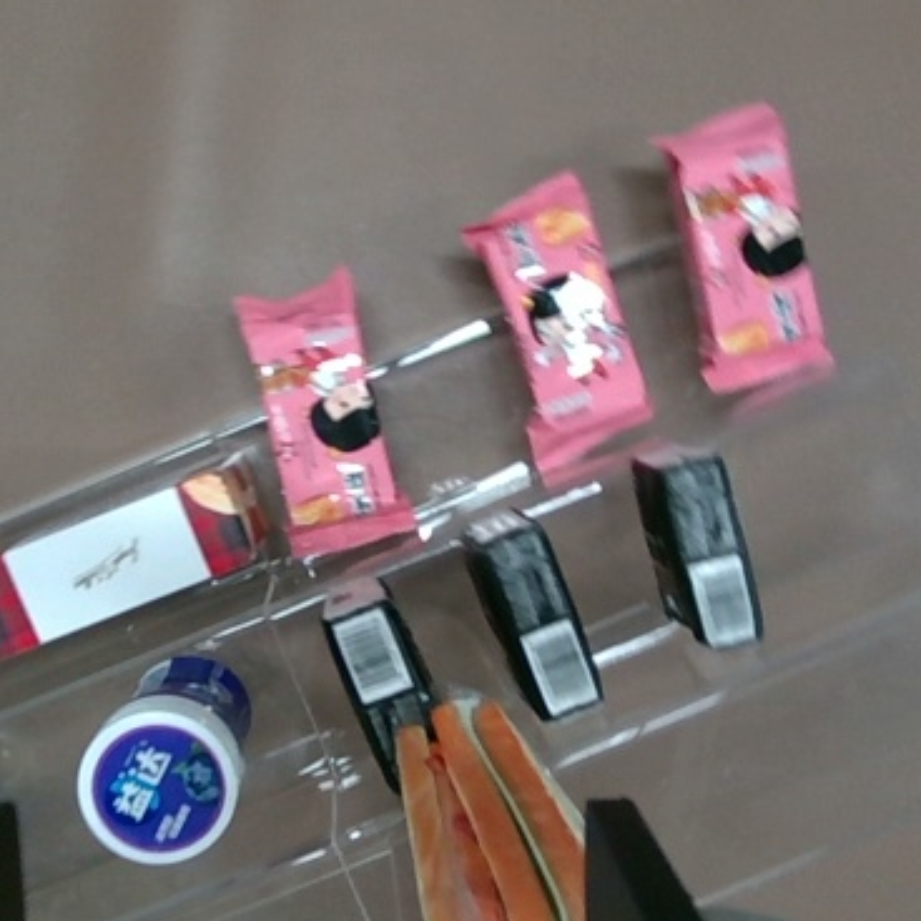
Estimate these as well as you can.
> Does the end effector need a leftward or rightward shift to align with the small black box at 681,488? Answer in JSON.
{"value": "right"}
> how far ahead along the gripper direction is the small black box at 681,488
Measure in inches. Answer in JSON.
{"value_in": 8.1}
